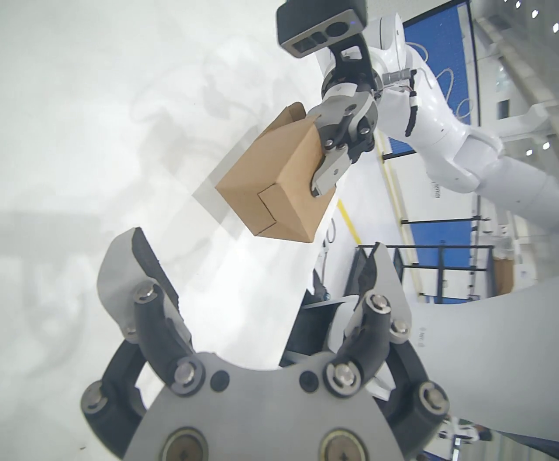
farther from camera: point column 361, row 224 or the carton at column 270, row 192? Point column 361, row 224
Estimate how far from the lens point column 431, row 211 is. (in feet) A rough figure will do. Approximately 10 feet
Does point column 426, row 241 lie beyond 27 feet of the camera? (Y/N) N
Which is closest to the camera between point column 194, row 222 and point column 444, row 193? Point column 194, row 222
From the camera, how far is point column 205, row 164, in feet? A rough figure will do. Approximately 1 foot
